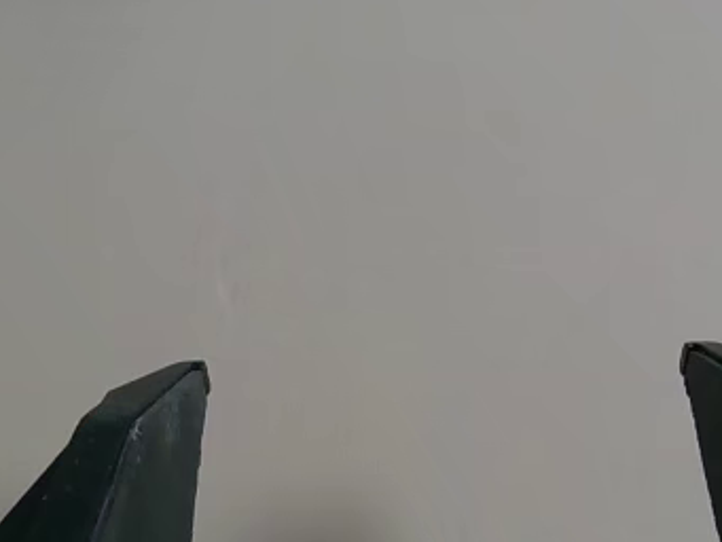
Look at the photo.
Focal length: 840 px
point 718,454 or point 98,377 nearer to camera Point 718,454
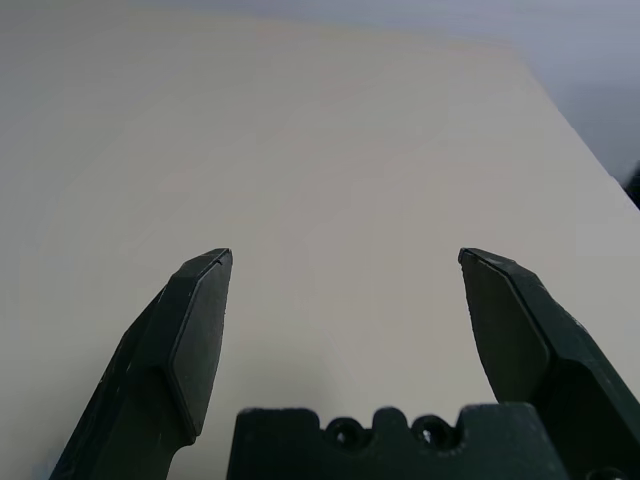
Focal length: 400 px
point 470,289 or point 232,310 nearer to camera Point 470,289
